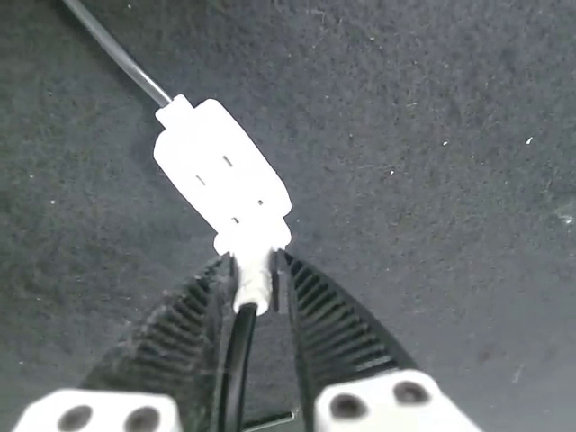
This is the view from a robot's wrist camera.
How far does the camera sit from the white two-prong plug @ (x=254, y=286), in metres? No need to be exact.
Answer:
0.12
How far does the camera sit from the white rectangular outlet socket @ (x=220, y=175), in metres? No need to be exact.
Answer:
0.15
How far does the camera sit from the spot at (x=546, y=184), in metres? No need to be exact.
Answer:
0.20
